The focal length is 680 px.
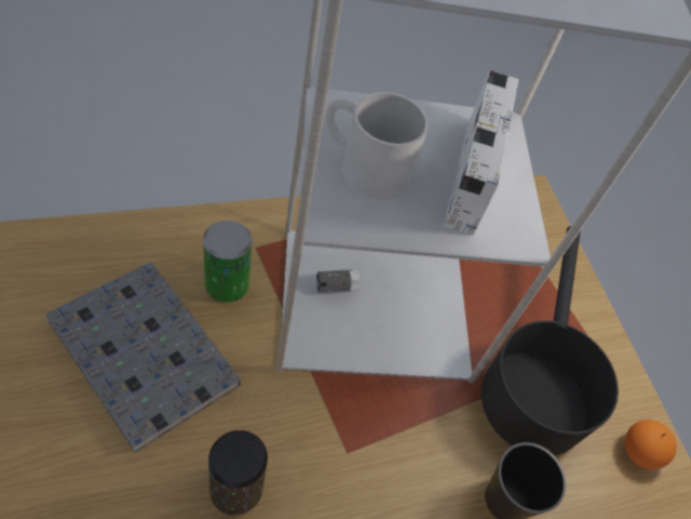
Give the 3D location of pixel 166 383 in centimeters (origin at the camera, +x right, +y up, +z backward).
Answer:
(-23.7, -16.4, -91.8)

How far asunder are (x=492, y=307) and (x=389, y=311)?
0.17 metres

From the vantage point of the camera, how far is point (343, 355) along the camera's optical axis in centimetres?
99.3

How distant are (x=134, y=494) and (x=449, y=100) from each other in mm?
1929

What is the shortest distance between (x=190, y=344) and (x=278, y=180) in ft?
3.99

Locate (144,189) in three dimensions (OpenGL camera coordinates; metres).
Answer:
(-0.586, 0.203, -2.019)

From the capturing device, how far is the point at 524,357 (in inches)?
40.87

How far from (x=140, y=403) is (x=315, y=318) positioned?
272 millimetres

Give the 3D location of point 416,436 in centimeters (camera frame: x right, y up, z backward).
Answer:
(9.9, -24.6, -94.6)

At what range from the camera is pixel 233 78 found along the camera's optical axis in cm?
234.6

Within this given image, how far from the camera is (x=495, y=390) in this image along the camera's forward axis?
36.87 inches

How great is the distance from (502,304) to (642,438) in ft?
0.94

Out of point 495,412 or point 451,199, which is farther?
point 495,412

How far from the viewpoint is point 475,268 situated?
1.13 metres

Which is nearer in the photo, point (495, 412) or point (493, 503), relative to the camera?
point (493, 503)

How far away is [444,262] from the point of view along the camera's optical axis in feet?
3.66

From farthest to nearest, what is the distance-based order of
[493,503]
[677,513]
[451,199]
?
[677,513] → [493,503] → [451,199]

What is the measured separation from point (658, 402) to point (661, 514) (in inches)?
6.81

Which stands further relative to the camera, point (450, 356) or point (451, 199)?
point (450, 356)

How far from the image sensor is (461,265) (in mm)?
1127

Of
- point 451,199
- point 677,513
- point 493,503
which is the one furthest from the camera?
point 677,513

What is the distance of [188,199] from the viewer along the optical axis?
2.02 meters

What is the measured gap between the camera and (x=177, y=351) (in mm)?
946
